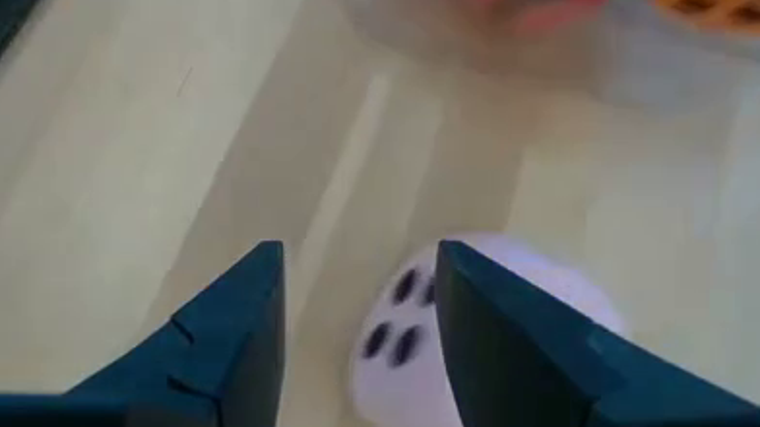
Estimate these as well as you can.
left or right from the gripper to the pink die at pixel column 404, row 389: Right.
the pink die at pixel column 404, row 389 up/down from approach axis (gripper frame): 10.6 cm down.
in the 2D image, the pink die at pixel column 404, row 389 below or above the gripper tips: Below.
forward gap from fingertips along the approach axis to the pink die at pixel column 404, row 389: 9.5 cm.
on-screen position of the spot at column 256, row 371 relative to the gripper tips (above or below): Below.
